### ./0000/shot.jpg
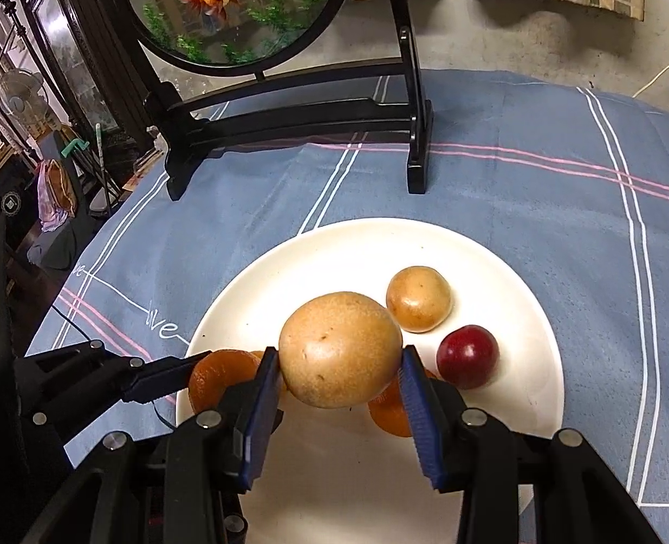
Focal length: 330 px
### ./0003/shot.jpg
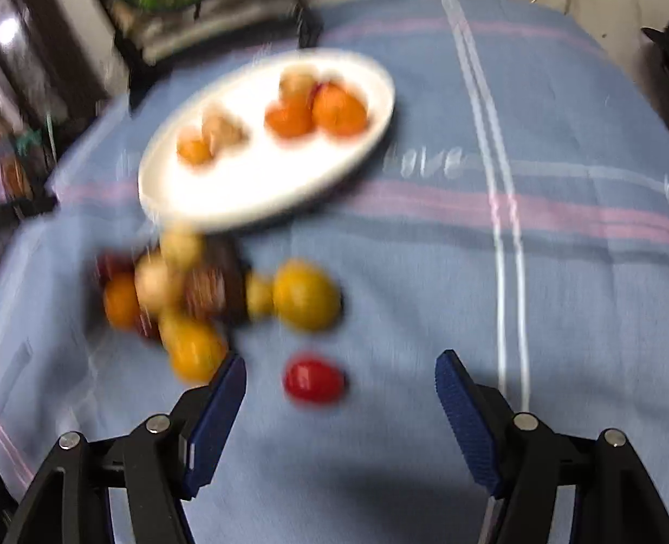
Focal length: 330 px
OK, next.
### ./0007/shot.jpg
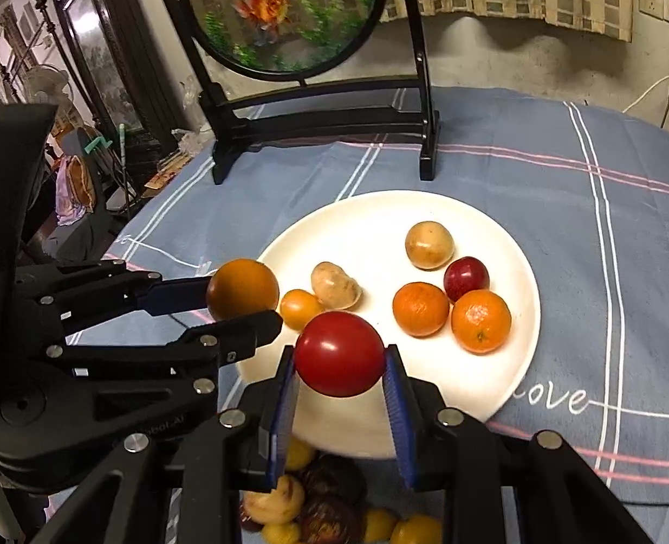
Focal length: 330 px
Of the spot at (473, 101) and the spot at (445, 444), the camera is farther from the spot at (473, 101).
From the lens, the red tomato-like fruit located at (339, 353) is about 0.102 meters away.
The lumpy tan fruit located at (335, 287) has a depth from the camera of 0.270 meters.
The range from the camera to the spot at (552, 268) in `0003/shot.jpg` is 0.177 meters.
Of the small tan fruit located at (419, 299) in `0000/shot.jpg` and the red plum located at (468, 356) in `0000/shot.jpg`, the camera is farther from the small tan fruit.
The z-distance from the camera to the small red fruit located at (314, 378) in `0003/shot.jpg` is 0.163 meters.
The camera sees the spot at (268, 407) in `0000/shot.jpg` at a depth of 0.096 meters.
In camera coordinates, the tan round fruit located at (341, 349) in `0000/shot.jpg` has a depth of 0.105 meters.
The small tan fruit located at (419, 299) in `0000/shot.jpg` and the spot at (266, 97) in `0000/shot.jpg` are 0.482 meters apart.
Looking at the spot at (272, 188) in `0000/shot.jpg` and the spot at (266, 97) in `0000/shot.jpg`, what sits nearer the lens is the spot at (272, 188) in `0000/shot.jpg`.
